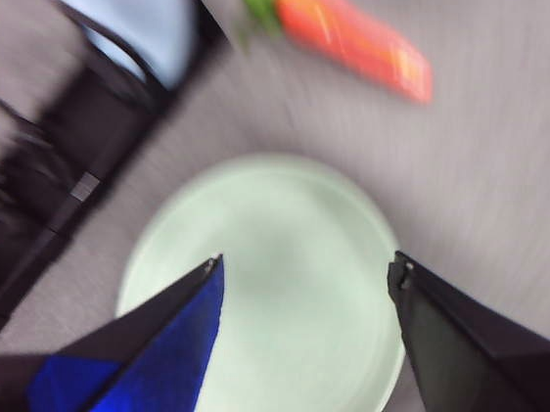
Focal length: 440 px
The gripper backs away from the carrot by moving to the right.
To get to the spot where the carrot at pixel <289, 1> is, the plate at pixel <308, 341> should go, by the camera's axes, 2 centimetres left, 24 centimetres up and 5 centimetres forward.
